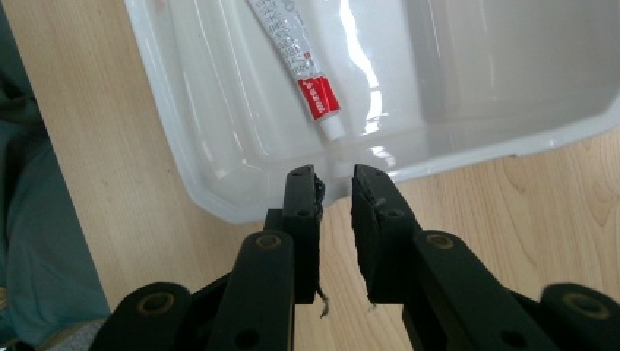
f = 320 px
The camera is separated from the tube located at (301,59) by 23 centimetres.
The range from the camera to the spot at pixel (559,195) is 26 centimetres.
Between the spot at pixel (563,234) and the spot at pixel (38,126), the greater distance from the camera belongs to the spot at pixel (38,126).
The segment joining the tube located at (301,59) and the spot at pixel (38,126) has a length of 30 centimetres.
